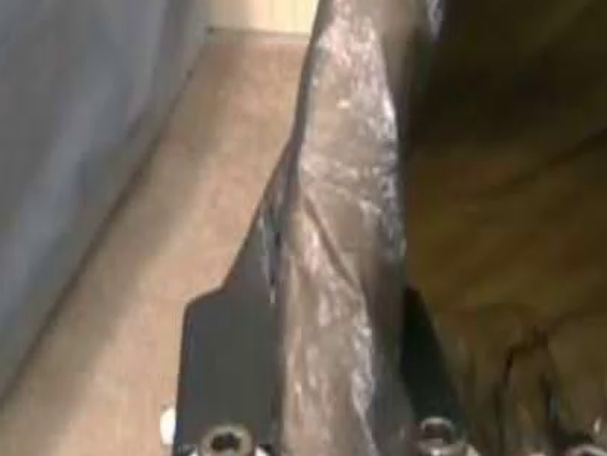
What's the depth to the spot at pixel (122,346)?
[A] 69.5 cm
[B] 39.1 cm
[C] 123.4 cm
[A] 69.5 cm
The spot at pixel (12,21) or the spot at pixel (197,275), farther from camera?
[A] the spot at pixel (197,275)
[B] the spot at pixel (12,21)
[A] the spot at pixel (197,275)
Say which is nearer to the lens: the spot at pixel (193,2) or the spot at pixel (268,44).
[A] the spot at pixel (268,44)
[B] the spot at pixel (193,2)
[B] the spot at pixel (193,2)
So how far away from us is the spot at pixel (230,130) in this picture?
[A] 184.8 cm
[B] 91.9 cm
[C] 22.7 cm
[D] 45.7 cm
[B] 91.9 cm
